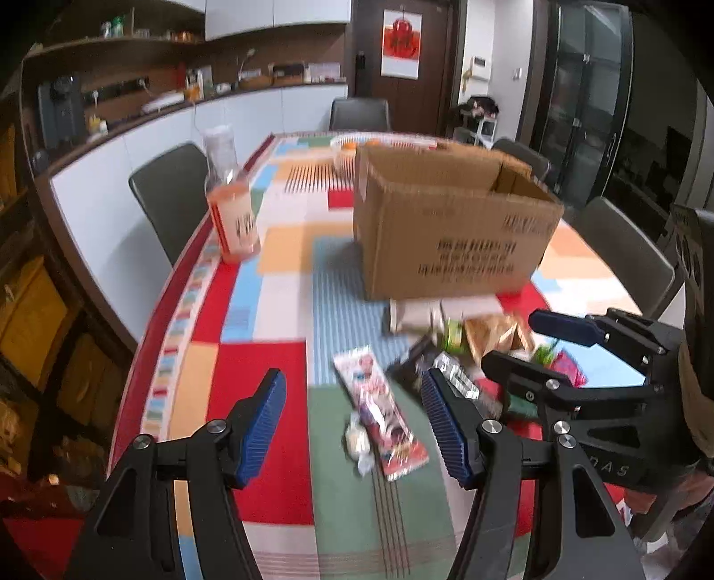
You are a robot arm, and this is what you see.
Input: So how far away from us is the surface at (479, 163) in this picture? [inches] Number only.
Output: 13.2
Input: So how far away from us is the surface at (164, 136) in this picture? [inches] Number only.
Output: 33.4
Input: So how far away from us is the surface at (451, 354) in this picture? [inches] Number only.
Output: 11.0
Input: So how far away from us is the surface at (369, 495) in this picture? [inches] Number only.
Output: 7.2
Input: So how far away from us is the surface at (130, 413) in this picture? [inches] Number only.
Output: 8.0
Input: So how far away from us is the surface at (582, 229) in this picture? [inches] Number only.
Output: 48.0
